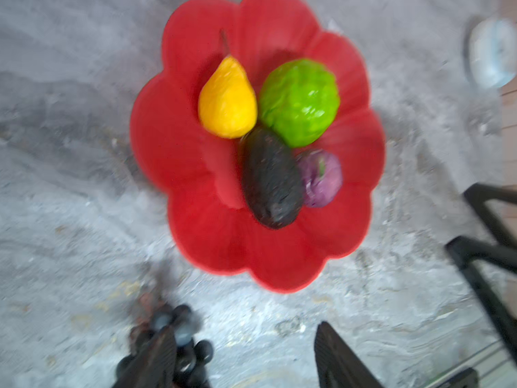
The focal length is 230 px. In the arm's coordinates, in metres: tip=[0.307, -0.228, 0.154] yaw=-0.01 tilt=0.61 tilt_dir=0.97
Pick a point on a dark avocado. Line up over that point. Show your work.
Dark avocado: at (272, 187)
Going straight down, the gripper lands at: (189, 265)
Error right in the picture: about 0.064 m
Error up in the picture: about 0.069 m
Picture right, in the arm's axes = (cos(yaw), sin(yaw)) = (cos(-0.01), sin(-0.01)) = (1.000, -0.010)
Picture up, in the arm's axes = (-sin(yaw), cos(yaw)) = (0.010, 1.000)
Move = error right * picture right + error up * picture up = 0.064 * (1.000, -0.010) + 0.069 * (0.010, 1.000) = (0.065, 0.068) m
Target = tip + move = (0.307, -0.228) + (0.065, 0.068) = (0.372, -0.160) m
Length of the move = sqrt(0.065^2 + 0.068^2) = 0.094 m
Lined up before moving (within 0.02 m)? 0.094 >= 0.02, so no
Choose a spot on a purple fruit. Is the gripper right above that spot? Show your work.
Purple fruit: at (320, 167)
Going straight down, the gripper lands at: (189, 265)
Error right in the picture: about 0.115 m
Error up in the picture: about 0.088 m
Picture right, in the arm's axes = (cos(yaw), sin(yaw)) = (cos(-0.01), sin(-0.01)) = (1.000, -0.010)
Picture up, in the arm's axes = (-sin(yaw), cos(yaw)) = (0.010, 1.000)
Move = error right * picture right + error up * picture up = 0.115 * (1.000, -0.010) + 0.088 * (0.010, 1.000) = (0.116, 0.087) m
Target = tip + move = (0.307, -0.228) + (0.116, 0.087) = (0.423, -0.141) m
Length of the move = sqrt(0.116^2 + 0.087^2) = 0.145 m
Lined up (within 0.02 m)? 0.145 >= 0.02, so no
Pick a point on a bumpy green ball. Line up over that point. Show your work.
Bumpy green ball: at (300, 98)
Going straight down, the gripper lands at: (189, 265)
Error right in the picture: about 0.083 m
Error up in the picture: about 0.140 m
Picture right, in the arm's axes = (cos(yaw), sin(yaw)) = (cos(-0.01), sin(-0.01)) = (1.000, -0.010)
Picture up, in the arm's axes = (-sin(yaw), cos(yaw)) = (0.010, 1.000)
Move = error right * picture right + error up * picture up = 0.083 * (1.000, -0.010) + 0.140 * (0.010, 1.000) = (0.084, 0.139) m
Target = tip + move = (0.307, -0.228) + (0.084, 0.139) = (0.391, -0.089) m
Length of the move = sqrt(0.084^2 + 0.139^2) = 0.162 m
Lined up before moving (within 0.02 m)? 0.162 >= 0.02, so no
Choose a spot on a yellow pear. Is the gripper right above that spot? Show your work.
Yellow pear: at (227, 96)
Going straight down, the gripper lands at: (189, 265)
Error right in the picture: about 0.023 m
Error up in the picture: about 0.138 m
Picture right, in the arm's axes = (cos(yaw), sin(yaw)) = (cos(-0.01), sin(-0.01)) = (1.000, -0.010)
Picture up, in the arm's axes = (-sin(yaw), cos(yaw)) = (0.010, 1.000)
Move = error right * picture right + error up * picture up = 0.023 * (1.000, -0.010) + 0.138 * (0.010, 1.000) = (0.024, 0.138) m
Target = tip + move = (0.307, -0.228) + (0.024, 0.138) = (0.331, -0.090) m
Length of the move = sqrt(0.024^2 + 0.138^2) = 0.140 m
Lined up (within 0.02 m)? 0.140 >= 0.02, so no
